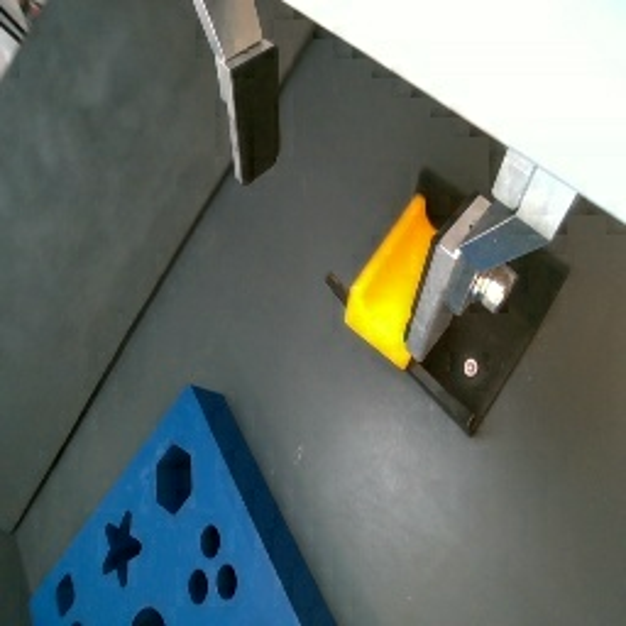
### Compute the depth of pixel (287, 475) in camera coordinates. (Unit: cm) Format: JSON
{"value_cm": 33.7}

### Taking 26 cm as the threshold, is pixel (248, 25) beyond it from the camera? Format: JSON
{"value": false}

### How far does pixel (448, 245) sit from pixel (507, 191) in cm? Format: JSON
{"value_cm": 1.7}

### distance camera pixel (55, 52)
(Unit: cm) Format: JSON
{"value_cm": 37.8}

### How much distance separates the camera from pixel (199, 431) in cm? Format: JSON
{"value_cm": 32.4}

### Say whether pixel (507, 191) sits closer to the lens than pixel (580, 380) does. Format: JSON
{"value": true}

### is pixel (448, 245) closer than 25 cm to the camera
Format: JSON
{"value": true}

### For the log: distance between pixel (287, 475) and pixel (199, 431) in cm? Format: JSON
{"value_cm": 8.2}

